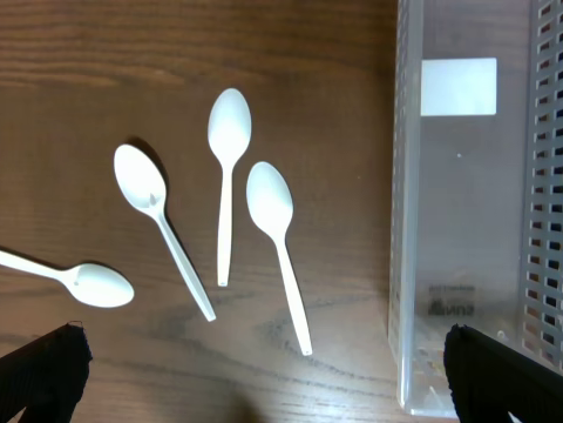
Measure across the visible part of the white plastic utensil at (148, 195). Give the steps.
True size ~ 13.8 cm
Endpoints: (120, 147), (202, 285)
Size in the image = sqrt((202 - 120)**2 + (285 - 147)**2) = 161 px
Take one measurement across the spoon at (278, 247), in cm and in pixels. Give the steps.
True size ~ 15.2 cm
Endpoints: (262, 163), (296, 337)
Size in the image = sqrt((296 - 262)**2 + (337 - 163)**2) = 177 px
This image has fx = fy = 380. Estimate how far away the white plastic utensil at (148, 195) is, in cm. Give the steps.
Distance from the camera = focal length * true size / size in the image = 380 * 13.8 / 161 = 32.6 cm
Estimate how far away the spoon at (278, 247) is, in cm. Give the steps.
Distance from the camera = focal length * true size / size in the image = 380 * 15.2 / 177 = 32.6 cm
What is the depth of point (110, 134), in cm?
33.8
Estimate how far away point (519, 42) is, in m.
0.30
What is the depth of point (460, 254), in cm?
31.0
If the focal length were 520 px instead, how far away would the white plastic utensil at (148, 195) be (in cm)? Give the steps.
Distance from the camera = focal length * true size / size in the image = 520 * 13.8 / 161 = 44.6 cm
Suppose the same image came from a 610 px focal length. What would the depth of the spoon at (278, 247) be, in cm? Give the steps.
Distance from the camera = focal length * true size / size in the image = 610 * 15.2 / 177 = 52.4 cm
